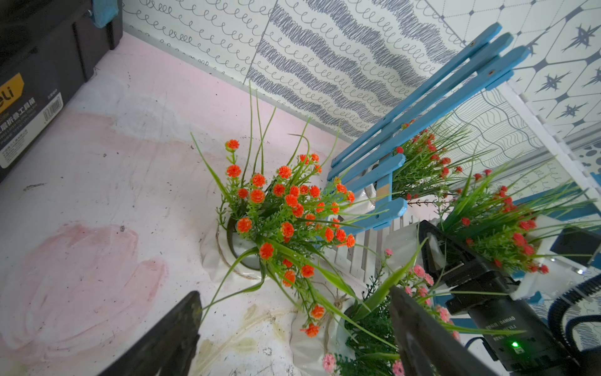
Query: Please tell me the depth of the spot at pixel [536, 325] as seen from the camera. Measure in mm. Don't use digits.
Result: two hundred four millimetres
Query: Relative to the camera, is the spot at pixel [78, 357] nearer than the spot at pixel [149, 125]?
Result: yes
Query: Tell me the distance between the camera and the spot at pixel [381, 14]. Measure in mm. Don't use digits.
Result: three hundred forty millimetres
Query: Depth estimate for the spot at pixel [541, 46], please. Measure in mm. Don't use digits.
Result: three hundred eighty millimetres
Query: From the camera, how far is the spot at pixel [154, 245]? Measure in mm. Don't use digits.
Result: two hundred thirty-one millimetres
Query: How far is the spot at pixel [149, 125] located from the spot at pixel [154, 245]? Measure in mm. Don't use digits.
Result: one hundred fifty-three millimetres
